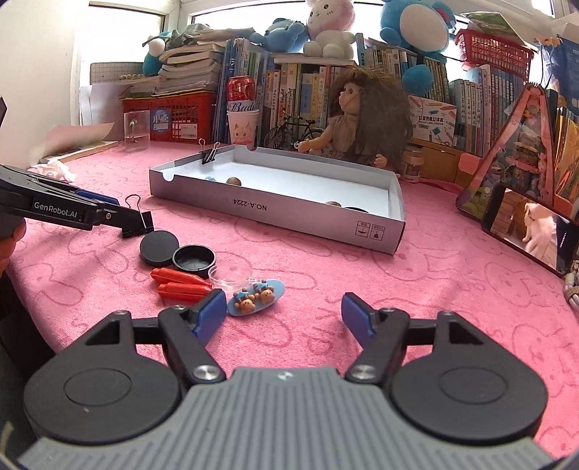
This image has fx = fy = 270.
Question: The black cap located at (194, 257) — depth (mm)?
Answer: approx. 203 millimetres

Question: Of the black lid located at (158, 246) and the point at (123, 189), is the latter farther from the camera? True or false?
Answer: true

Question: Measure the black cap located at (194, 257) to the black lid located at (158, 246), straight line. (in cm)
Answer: approx. 3.1 centimetres

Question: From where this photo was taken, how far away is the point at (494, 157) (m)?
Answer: approx. 0.313 metres

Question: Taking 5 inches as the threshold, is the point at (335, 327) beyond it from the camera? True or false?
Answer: true

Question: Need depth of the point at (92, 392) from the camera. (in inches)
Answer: approx. 1.6 inches

